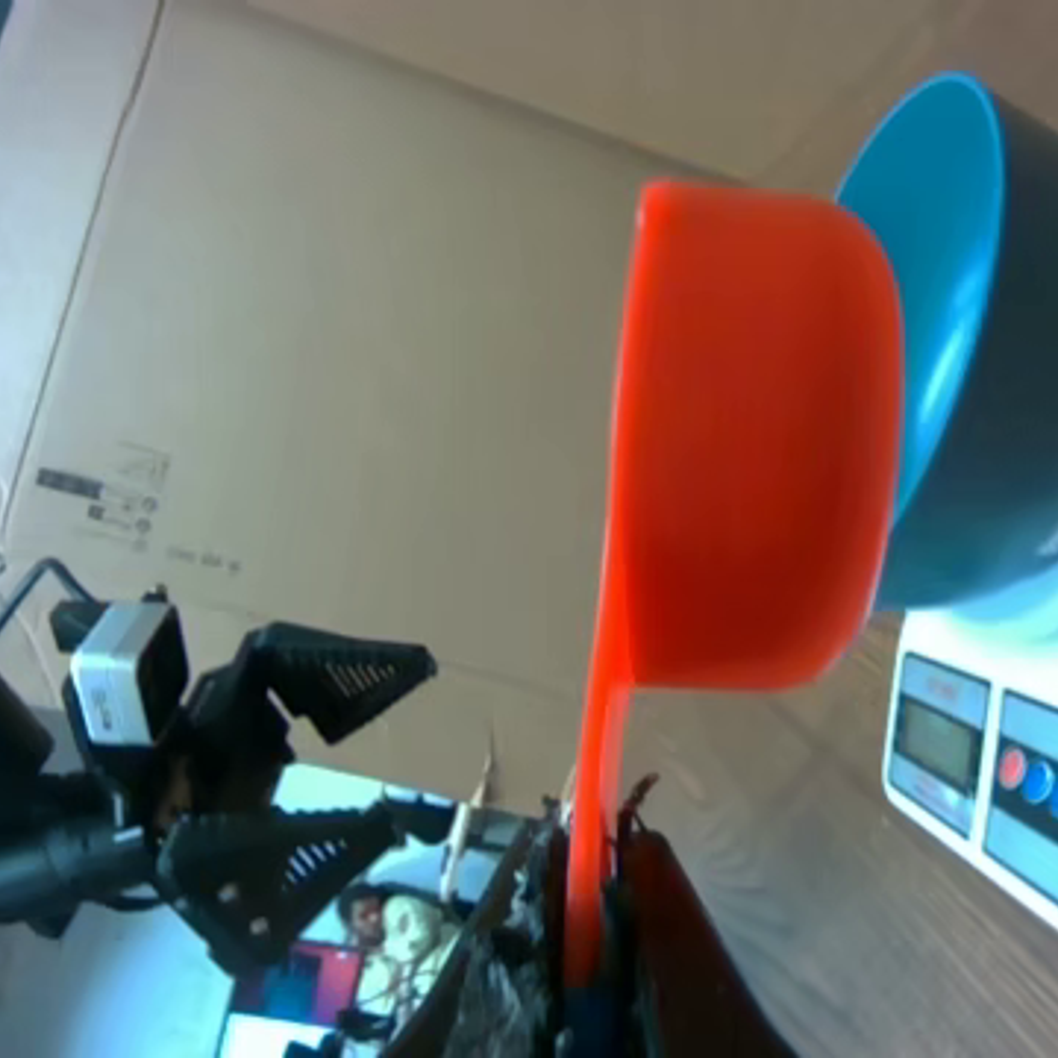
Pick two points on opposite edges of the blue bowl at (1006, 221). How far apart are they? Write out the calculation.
Real size ≈ 12.7 cm
Opposite edges: (985, 88), (1034, 571)
Size in the image = √((1034 − 985)² + (571 − 88)²) = 485 px
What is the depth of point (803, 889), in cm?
46.7
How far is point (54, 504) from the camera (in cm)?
109.9
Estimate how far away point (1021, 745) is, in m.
0.30
